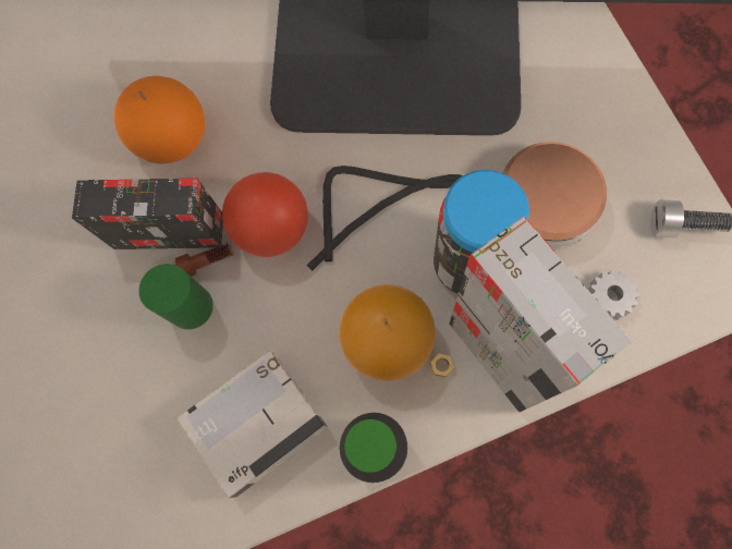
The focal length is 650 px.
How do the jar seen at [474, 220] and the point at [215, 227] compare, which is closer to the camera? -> The jar seen at [474, 220]
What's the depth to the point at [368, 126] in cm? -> 56cm
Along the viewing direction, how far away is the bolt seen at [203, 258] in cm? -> 53cm
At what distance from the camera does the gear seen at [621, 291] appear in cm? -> 51cm
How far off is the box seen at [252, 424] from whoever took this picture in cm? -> 48cm
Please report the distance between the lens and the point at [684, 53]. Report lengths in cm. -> 155cm
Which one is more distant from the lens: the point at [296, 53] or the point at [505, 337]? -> The point at [296, 53]
